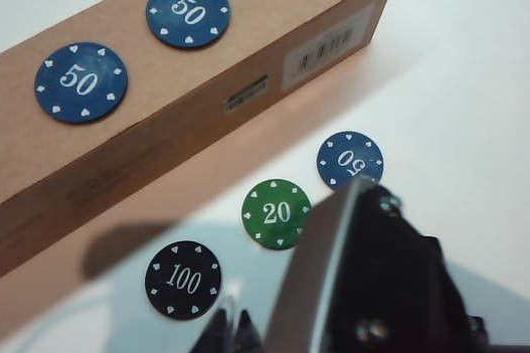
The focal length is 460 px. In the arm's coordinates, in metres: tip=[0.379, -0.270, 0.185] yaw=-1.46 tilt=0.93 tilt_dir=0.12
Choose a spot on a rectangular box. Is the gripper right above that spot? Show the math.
Rectangular box: pixel (146, 94)
Where the gripper would land: (256, 341)
Error right in the image ~ -0.049 m
Error up in the image ~ 0.098 m
Image right, in the arm's axes = (cos(yaw), sin(yaw)) = (cos(-1.46), sin(-1.46)) = (0.111, -0.994)
Image up, in the arm's axes = (-sin(yaw), cos(yaw)) = (0.994, 0.111)
Move = error right * image right + error up * image up = -0.049 * (0.111, -0.994) + 0.098 * (0.994, 0.111) = (0.092, 0.060) m
Goal = tip + move = (0.379, -0.270) + (0.092, 0.060) = (0.471, -0.210) m
Distance to move = sqrt(0.092**2 + 0.060**2) = 0.110 m
Lined up (within 0.02 m)? 0.110 >= 0.02, so no
